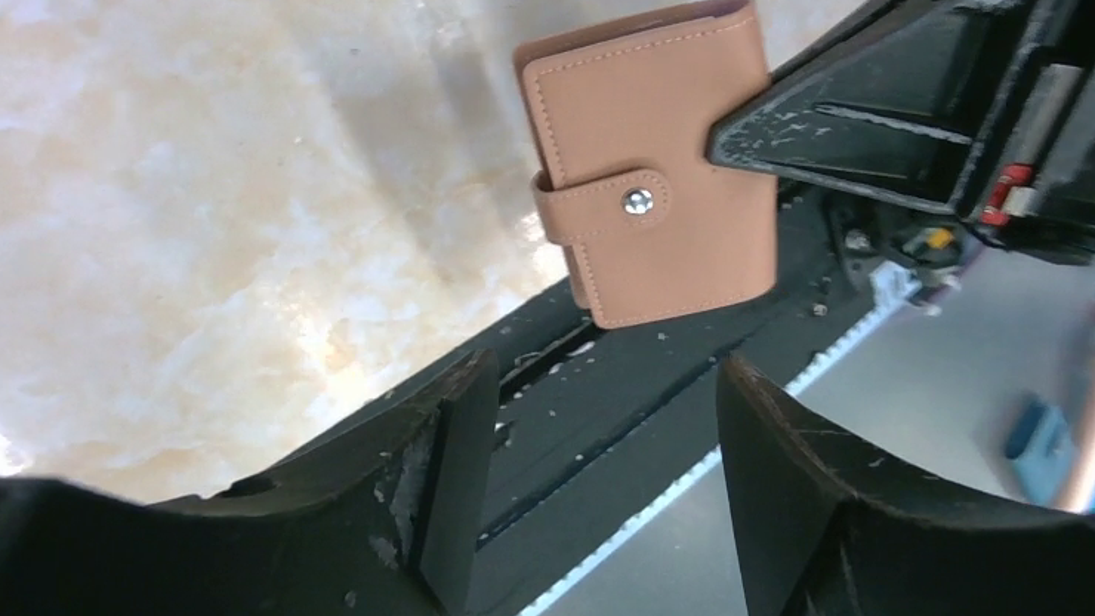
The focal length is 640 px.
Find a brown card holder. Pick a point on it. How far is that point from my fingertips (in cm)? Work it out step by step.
Where the fingertips would meet: pixel (602, 372), depth ≈ 14.9 cm
Brown card holder: pixel (659, 218), depth ≈ 22.2 cm
Ahead = object depth - fingertip depth = 22.2 - 14.9 = 7.3 cm
Right of the fingertips ≈ 2.0 cm
Down from the fingertips ≈ -4.4 cm
Total distance = √(ahead² + right² + down²) = √(7.3² + 2.0² + (-4.4)²) = 8.8 cm
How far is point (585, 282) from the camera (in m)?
0.24
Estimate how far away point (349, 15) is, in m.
0.25
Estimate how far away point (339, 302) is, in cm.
27.3
